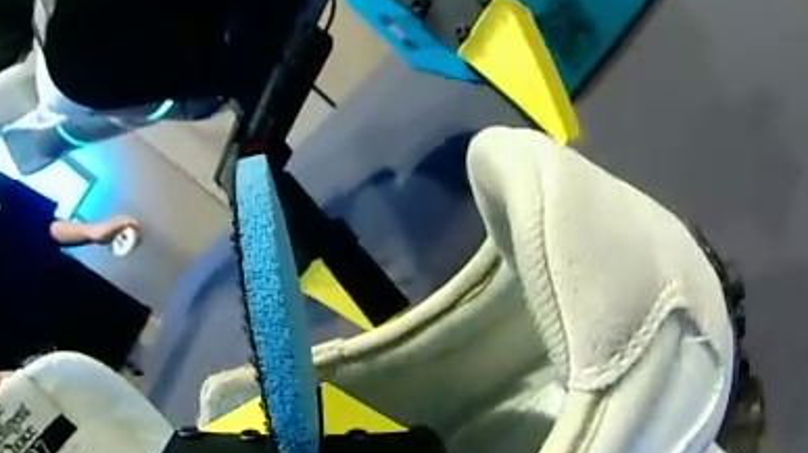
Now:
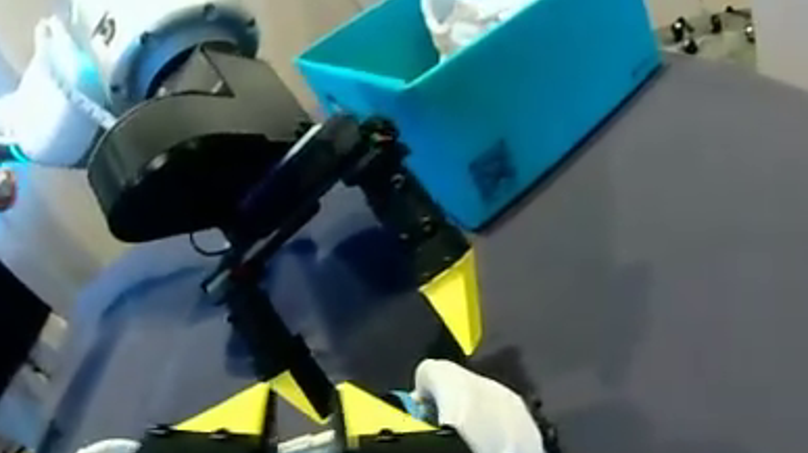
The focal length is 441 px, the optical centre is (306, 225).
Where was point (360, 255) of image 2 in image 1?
[442, 165]
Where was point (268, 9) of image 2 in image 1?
out of view
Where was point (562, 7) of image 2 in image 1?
out of view
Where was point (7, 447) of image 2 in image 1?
out of view
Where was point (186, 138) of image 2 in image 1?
out of view
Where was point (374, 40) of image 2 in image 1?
out of view
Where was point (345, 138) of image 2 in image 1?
out of view
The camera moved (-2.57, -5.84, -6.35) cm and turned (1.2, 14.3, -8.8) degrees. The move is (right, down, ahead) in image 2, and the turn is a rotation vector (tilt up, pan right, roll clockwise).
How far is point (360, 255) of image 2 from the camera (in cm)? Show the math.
Same point in image 1: (442, 165)
Lens distortion: small
Corrected for the turn = (442, 165) rotated by (-1.2, -14.3, 8.8) degrees = (335, 189)
Shift in y = 189 - 255 = -66 px
Pixels from centre = 189 - 225 = -36 px
Depth = (focal length × move down - pixels from centre × move ahead) / shift = (441 × (-5.84) - (-36) × (-6.35)) / (-66) = (-2575.44 - 228.6) / (-66) = -2804.04 / (-66) = 42.5 cm
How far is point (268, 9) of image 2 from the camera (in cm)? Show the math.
Same point in image 1: out of view, so can't triangulate
Depth by eye ≈ 152.0 cm
